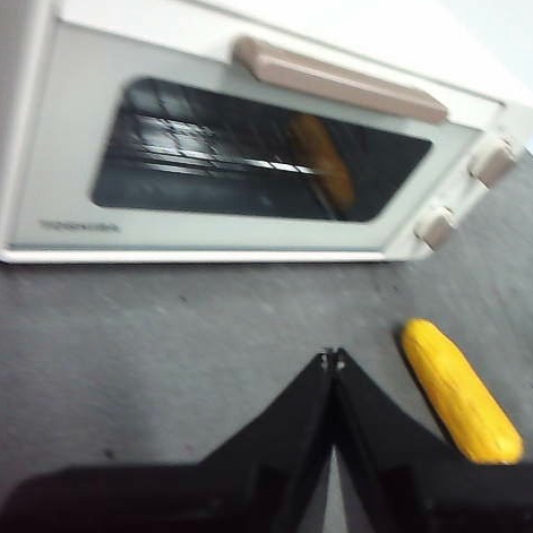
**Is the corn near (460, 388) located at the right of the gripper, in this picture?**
Yes

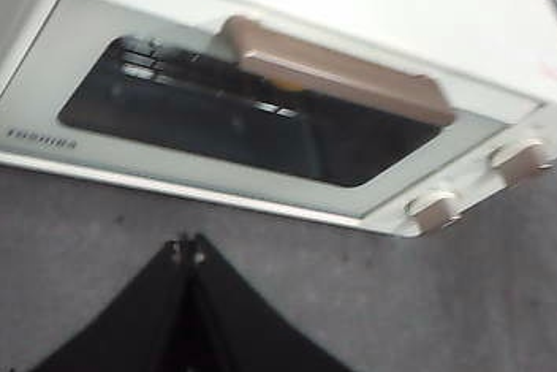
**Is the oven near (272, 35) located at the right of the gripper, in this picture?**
Yes

